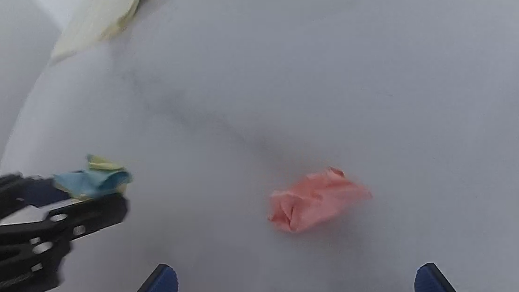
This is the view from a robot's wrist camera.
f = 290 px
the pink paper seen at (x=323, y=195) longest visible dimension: 5.3 centimeters
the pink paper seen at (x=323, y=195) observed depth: 16.0 centimeters
